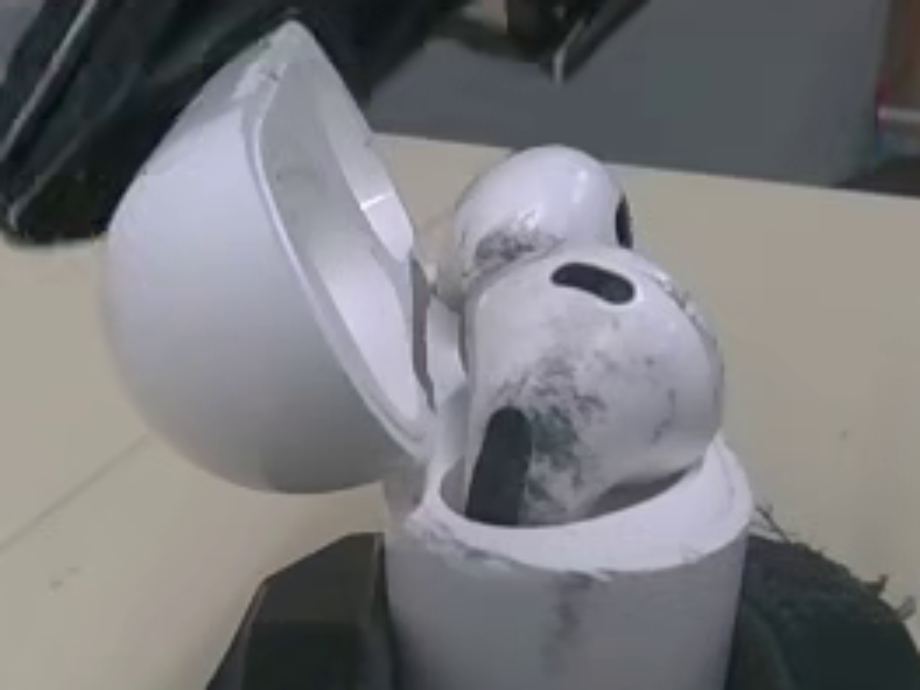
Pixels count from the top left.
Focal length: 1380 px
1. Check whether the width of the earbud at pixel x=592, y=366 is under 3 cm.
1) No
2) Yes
2
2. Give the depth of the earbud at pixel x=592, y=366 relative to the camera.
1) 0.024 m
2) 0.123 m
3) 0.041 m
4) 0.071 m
4
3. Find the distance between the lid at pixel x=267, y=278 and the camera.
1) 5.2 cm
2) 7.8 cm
2
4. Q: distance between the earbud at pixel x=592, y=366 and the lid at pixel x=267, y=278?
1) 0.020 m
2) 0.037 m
1
